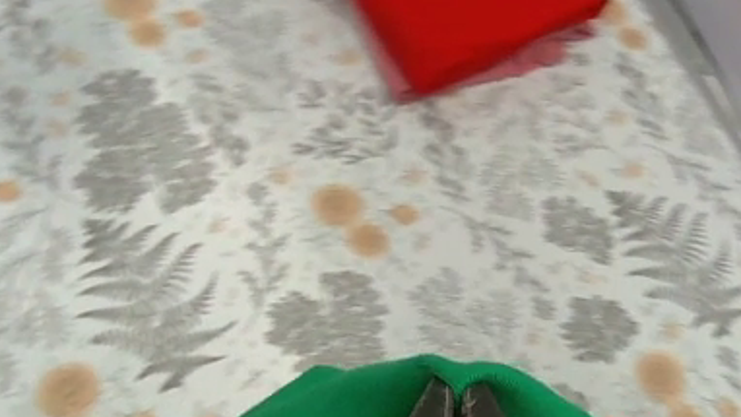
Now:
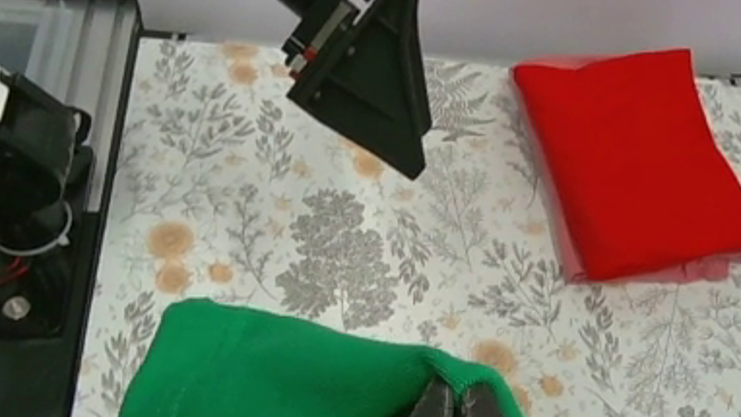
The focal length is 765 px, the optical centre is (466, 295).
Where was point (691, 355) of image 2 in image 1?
[545, 146]
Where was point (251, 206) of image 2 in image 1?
[23, 111]
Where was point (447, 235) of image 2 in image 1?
[255, 88]
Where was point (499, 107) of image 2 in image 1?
out of view
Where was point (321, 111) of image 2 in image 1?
out of view
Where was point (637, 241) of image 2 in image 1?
[457, 39]
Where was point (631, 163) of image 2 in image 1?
out of view
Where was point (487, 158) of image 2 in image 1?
out of view
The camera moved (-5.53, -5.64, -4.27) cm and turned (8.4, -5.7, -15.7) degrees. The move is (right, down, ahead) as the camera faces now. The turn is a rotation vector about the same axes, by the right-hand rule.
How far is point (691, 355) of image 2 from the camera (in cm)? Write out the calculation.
Same point in image 1: (545, 146)
Lens distortion: small
With the camera's turn undone = (545, 146) rotated by (-8.4, 5.7, 15.7) degrees = (643, 294)
Parallax in y = 294 - 355 = -61 px
Pixels from centre = 294 - 295 = -1 px
Depth = (focal length · move down - pixels from centre · move ahead) / parallax = (765 · (-5.64) - (-1) · (-4.27)) / (-61) = (-4314.6 - 4.27) / (-61) = -4318.87 / (-61) = 70.8 cm
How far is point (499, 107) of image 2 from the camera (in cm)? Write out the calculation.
Same point in image 1: out of view, so can't triangulate
Depth by eye ≈ 83.5 cm
